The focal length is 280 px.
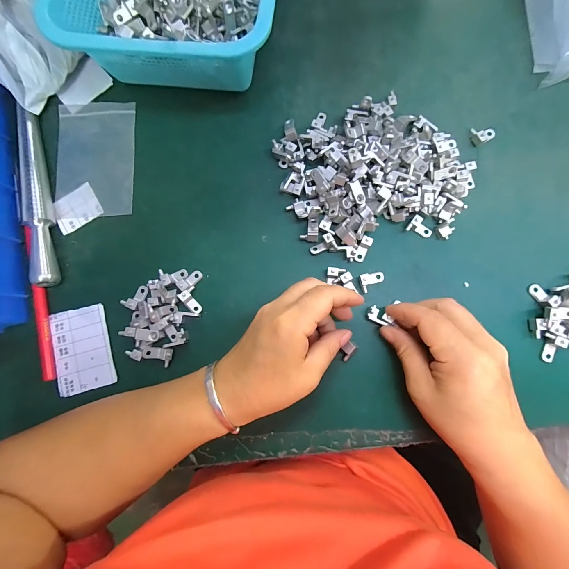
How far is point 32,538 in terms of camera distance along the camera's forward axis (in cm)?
16.5

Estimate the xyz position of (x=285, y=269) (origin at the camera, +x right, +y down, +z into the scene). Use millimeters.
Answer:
(1, -15, 270)

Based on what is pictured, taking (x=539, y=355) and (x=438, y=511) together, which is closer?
(x=539, y=355)

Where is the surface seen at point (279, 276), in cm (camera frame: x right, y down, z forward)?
(-0.5, -0.7, 26.9)

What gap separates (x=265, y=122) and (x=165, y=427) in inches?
11.47

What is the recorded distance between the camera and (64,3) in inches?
9.05

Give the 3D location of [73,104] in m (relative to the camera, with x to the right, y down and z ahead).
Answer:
(-0.219, -0.187, 0.292)

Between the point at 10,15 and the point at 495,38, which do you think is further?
the point at 495,38

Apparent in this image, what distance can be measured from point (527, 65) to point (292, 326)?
359mm

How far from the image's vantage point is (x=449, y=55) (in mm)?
290

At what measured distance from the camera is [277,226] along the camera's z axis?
0.274 meters

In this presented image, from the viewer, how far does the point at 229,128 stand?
294mm

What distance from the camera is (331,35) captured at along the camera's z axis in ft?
0.975

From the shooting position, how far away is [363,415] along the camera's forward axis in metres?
0.251

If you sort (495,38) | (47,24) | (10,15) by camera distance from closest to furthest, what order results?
(47,24), (10,15), (495,38)

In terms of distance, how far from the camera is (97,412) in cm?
21.2

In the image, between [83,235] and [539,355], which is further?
[83,235]

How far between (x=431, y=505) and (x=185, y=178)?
42.6cm

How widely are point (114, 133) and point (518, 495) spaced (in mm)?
449

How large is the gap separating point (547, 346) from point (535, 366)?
21 millimetres

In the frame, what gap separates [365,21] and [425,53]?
73 mm

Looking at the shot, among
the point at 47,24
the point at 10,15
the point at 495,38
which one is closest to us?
the point at 47,24

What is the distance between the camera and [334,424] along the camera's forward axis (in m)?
0.249
